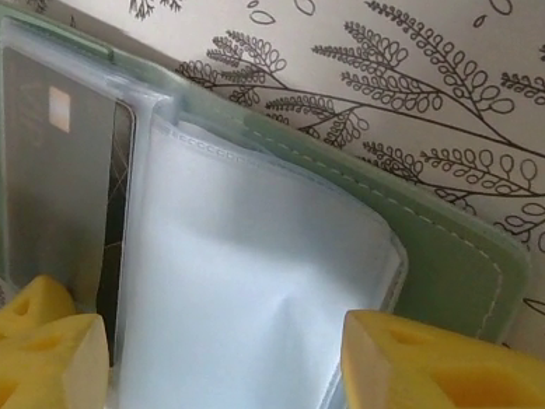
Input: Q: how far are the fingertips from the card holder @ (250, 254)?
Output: ~0.022m
